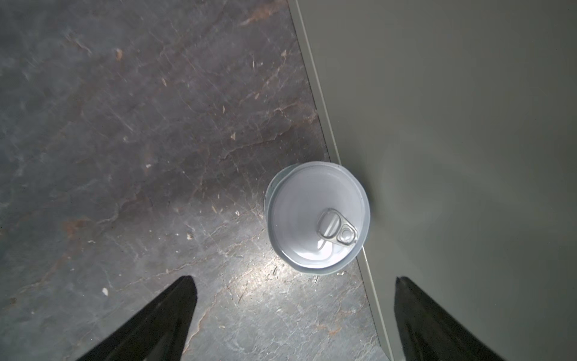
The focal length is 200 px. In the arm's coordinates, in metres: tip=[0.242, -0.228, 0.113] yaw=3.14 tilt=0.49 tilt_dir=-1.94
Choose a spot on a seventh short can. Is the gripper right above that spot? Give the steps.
Seventh short can: pixel (317, 216)
Going straight down, the gripper lands at: (278, 252)
Error right in the picture ≈ 0.028 m
Error up in the picture ≈ 0.022 m
Picture right, in the arm's axes = (cos(yaw), sin(yaw)) = (cos(3.14), sin(3.14)) = (-1.000, 0.002)
Picture up, in the arm's axes = (-sin(yaw), cos(yaw)) = (-0.002, -1.000)
Move = error right × picture right + error up × picture up = 0.028 × (-1.000, 0.002) + 0.022 × (-0.002, -1.000) = (-0.028, -0.022) m
Target = tip + move = (0.242, -0.228) + (-0.028, -0.022) = (0.214, -0.250) m
Length of the move = √((-0.028)² + (-0.022)²) = 0.036 m
Lined up (within 0.02 m)? 0.036 ≥ 0.02, so no
